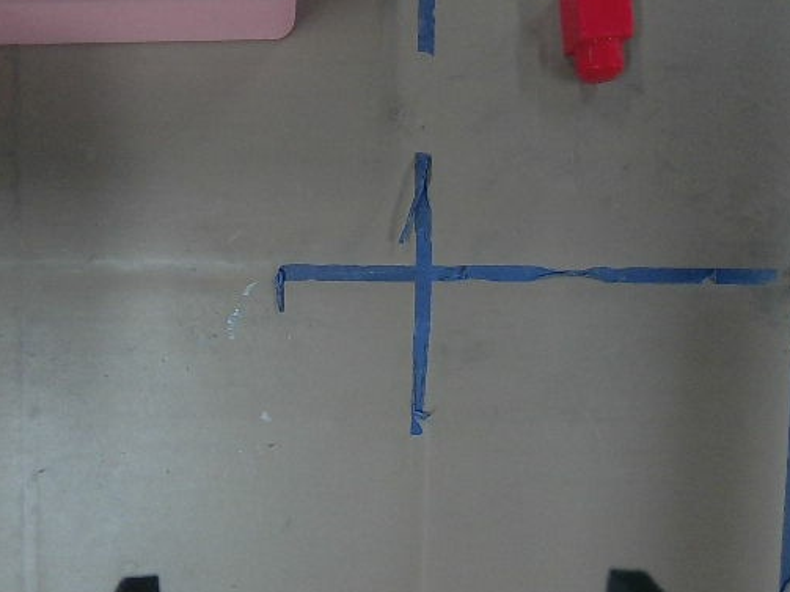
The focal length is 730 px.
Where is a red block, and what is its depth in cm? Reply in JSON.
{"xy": [596, 19], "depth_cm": 40.9}
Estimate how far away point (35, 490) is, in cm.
46.7
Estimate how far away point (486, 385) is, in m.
0.458
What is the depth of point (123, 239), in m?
0.453
